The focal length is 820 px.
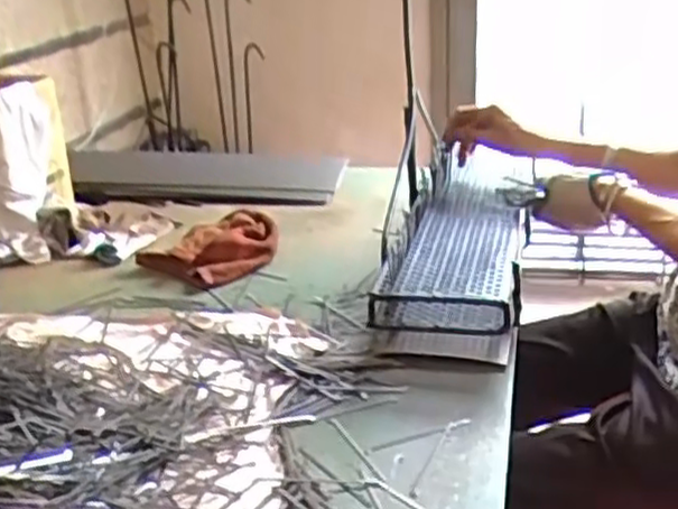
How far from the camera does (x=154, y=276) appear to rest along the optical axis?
3.870 feet

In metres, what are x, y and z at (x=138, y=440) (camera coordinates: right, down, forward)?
(-0.194, 0.179, 0.784)

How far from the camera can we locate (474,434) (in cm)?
78.5

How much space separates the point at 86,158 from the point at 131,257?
1.508 feet

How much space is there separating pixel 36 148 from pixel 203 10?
3.014 ft

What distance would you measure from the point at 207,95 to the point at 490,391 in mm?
1587

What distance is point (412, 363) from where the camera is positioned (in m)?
0.91

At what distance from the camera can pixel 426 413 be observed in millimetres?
827

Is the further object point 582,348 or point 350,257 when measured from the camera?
point 350,257

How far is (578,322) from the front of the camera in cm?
111.1

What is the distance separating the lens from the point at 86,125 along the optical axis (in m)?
2.20

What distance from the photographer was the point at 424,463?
2.444ft

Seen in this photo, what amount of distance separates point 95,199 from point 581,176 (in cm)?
89.8

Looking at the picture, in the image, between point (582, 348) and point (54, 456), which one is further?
point (582, 348)

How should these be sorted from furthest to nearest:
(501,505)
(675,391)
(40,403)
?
(675,391), (40,403), (501,505)

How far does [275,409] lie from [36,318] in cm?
39.1

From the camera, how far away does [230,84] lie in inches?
85.44

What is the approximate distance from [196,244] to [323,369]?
14.75 inches

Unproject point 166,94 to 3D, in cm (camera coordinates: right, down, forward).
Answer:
(-48.5, -44.9, 228.3)

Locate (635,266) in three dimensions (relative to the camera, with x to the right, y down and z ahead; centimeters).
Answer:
(95.0, 3.8, 262.9)

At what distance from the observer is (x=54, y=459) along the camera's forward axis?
28.17 inches

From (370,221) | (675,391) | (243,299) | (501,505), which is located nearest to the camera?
(501,505)

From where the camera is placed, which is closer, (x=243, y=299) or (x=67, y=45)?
(x=243, y=299)
